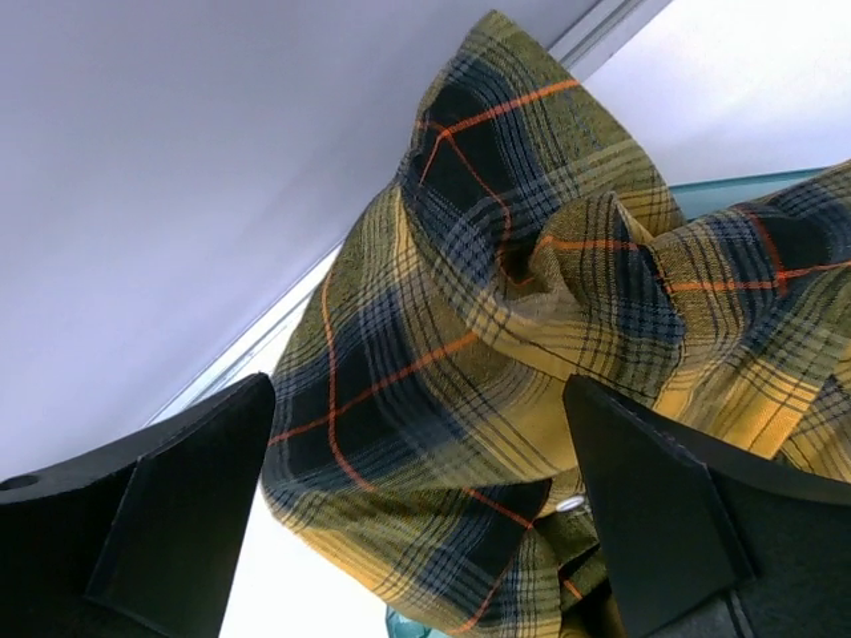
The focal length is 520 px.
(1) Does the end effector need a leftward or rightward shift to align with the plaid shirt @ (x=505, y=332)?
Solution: Looks like right.
